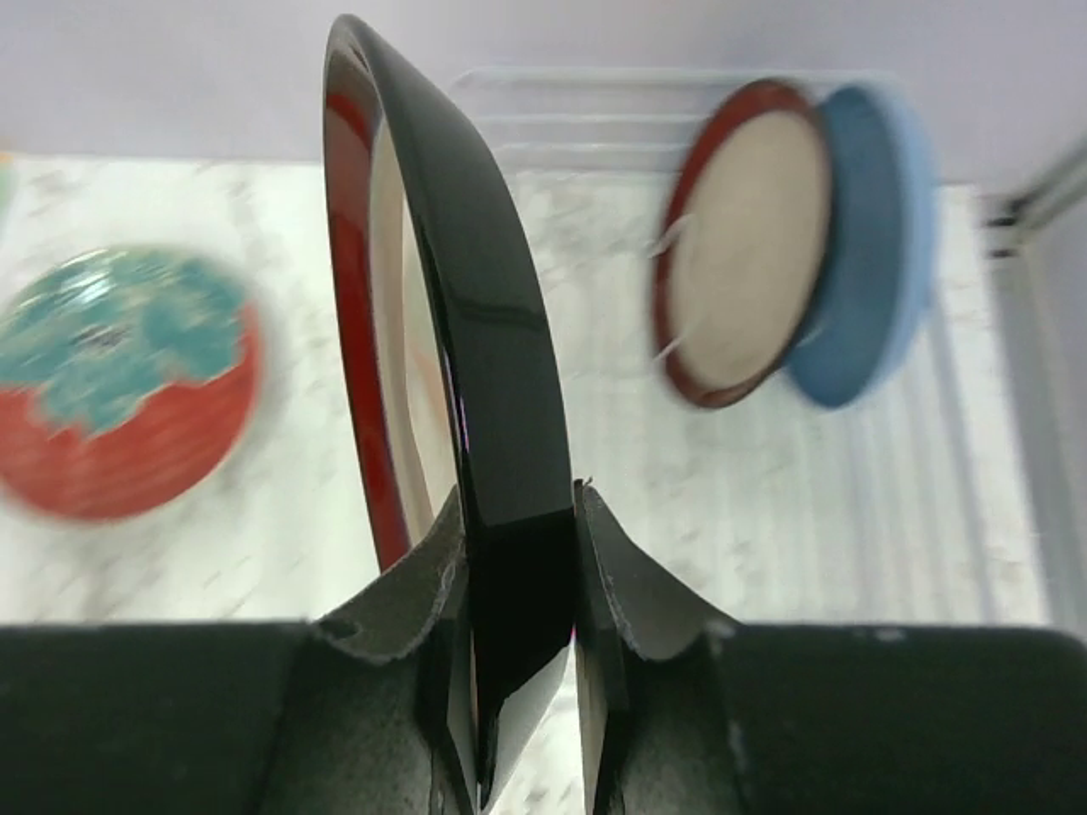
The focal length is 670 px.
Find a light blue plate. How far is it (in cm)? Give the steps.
Position in the image: (873, 292)
Endpoints: (849, 401), (891, 90)
Size in pixels = √((891 - 849)² + (401 - 90)²) = 314 px
Physical size ≈ 16.9 cm
Distance = focal length × physical size / size in pixels = 670 × 16.9 / 314 = 36.1 cm
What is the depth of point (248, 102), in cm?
49.3
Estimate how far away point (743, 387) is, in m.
0.385
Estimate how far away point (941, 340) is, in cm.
52.1
